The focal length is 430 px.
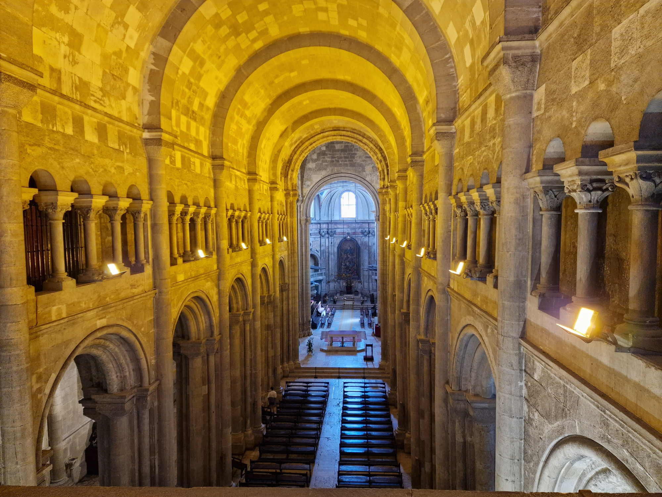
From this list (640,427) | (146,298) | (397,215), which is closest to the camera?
(640,427)

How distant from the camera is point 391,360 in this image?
22109 millimetres

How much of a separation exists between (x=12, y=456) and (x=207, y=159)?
9.43 metres

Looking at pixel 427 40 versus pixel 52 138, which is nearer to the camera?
pixel 52 138

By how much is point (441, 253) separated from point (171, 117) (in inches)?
281

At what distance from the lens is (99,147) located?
7.94 m

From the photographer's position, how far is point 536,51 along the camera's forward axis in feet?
16.3

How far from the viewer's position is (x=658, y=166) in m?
3.04

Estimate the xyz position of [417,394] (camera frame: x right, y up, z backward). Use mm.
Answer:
(2633, -4462, -13242)

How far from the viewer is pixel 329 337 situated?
28688mm

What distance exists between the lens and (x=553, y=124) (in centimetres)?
459

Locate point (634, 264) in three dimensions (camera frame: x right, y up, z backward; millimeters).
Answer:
(2335, -126, -3342)

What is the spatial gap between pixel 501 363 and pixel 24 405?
6.26 metres

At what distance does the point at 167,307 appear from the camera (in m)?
10.1

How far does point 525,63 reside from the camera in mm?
4984

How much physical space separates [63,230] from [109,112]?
94.8 inches

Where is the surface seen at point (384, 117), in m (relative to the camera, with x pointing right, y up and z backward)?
(2.09, 5.14, -17.06)

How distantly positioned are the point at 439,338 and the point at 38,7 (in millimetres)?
9168

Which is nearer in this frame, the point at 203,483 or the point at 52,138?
the point at 52,138

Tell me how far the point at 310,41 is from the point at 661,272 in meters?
12.8

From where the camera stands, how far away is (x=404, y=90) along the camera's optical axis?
12.5 m

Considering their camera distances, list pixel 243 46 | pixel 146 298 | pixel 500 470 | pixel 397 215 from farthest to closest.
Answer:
pixel 397 215
pixel 243 46
pixel 146 298
pixel 500 470
